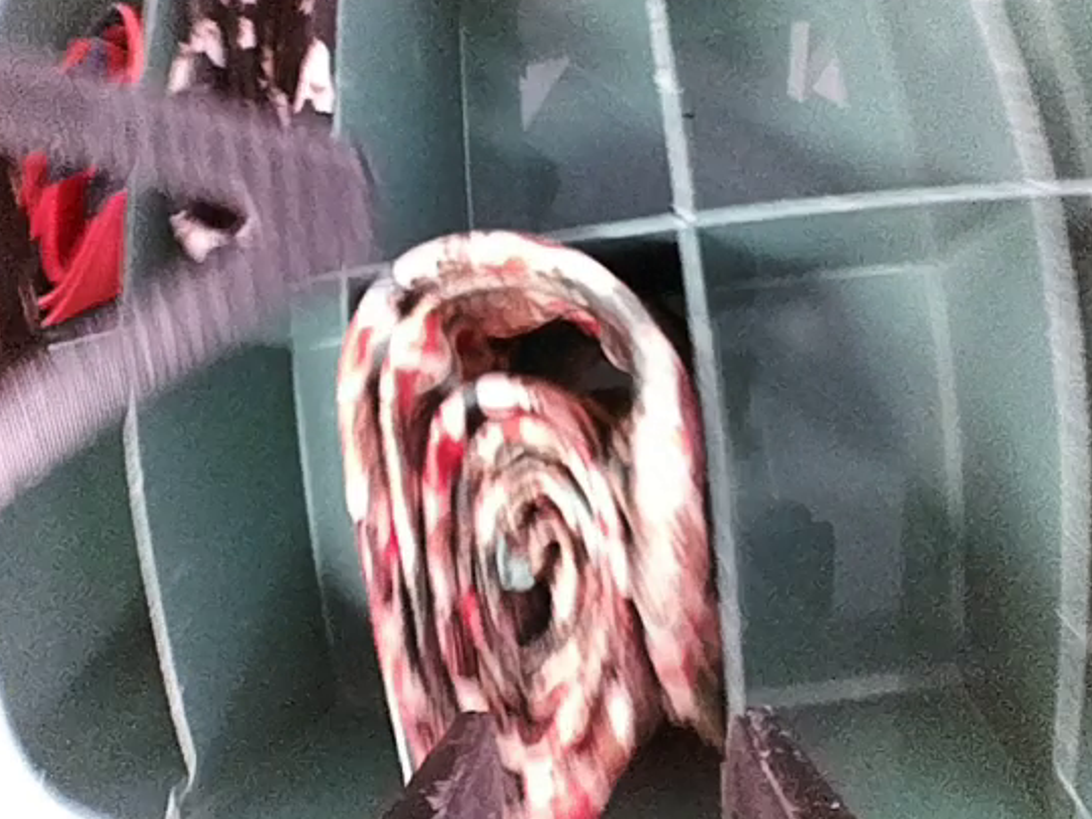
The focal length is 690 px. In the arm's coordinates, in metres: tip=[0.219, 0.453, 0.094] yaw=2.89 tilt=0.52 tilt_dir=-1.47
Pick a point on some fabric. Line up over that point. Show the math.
Fabric: pixel (526, 510)
Going straight down, the gripper lands at: (631, 697)
Gap right in the picture ~ -0.019 m
Gap up in the picture ~ 0.031 m
Picture right, in the arm's axes = (cos(yaw), sin(yaw)) = (cos(2.89), sin(2.89)) = (-0.969, 0.249)
Picture up, in the arm's axes = (-sin(yaw), cos(yaw)) = (-0.249, -0.969)
Move = gap right * picture right + gap up * picture up = -0.019 * (-0.969, 0.249) + 0.031 * (-0.249, -0.969) = (0.011, -0.035) m
Target = tip + move = (0.219, 0.453) + (0.011, -0.035) = (0.230, 0.418) m
Length of the move = sqrt(0.011**2 + (-0.035)**2) = 0.037 m
Lined up to begin with (within 0.02 m)? 0.037 >= 0.02, so no
